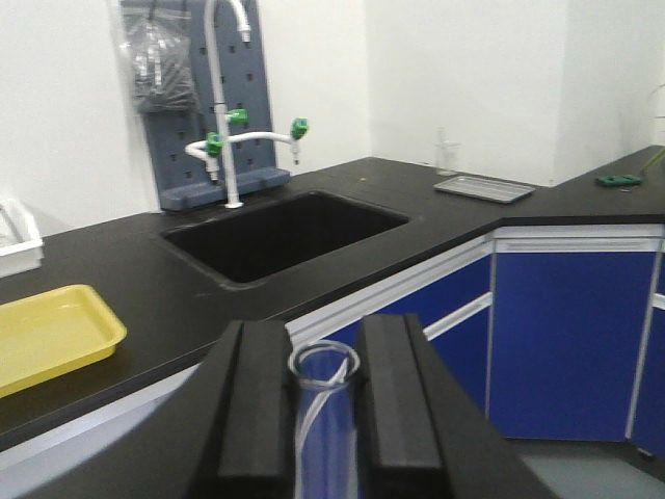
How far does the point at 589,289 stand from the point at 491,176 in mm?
435

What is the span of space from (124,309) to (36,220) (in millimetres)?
543

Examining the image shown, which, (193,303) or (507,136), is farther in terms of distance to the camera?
(507,136)

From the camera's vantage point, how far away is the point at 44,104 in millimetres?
1233

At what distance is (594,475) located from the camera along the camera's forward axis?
4.685 feet

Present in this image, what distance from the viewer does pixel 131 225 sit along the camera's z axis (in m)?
1.343

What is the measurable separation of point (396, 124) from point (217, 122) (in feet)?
2.105

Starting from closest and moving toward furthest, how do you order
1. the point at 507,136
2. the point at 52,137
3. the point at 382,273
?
the point at 382,273 < the point at 52,137 < the point at 507,136

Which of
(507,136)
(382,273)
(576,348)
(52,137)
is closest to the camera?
(382,273)

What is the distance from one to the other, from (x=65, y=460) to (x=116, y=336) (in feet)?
0.563

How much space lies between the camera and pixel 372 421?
84mm

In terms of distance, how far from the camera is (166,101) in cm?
132.1

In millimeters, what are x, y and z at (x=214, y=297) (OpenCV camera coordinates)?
(-192, 126, 931)

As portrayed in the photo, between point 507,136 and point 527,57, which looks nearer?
point 527,57

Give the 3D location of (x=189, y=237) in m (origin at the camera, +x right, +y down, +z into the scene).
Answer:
(-0.335, 0.023, 1.315)

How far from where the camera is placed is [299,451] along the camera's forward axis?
0.351 feet

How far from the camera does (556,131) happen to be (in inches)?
54.11

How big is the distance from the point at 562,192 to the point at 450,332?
49.6 centimetres

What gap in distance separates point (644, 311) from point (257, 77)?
122.5 centimetres

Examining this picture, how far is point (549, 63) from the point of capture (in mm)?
1339

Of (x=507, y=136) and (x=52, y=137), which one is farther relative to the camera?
(x=507, y=136)

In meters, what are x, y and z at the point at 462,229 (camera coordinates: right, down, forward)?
(0.327, 0.002, 1.180)

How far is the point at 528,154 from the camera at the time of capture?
1451 mm
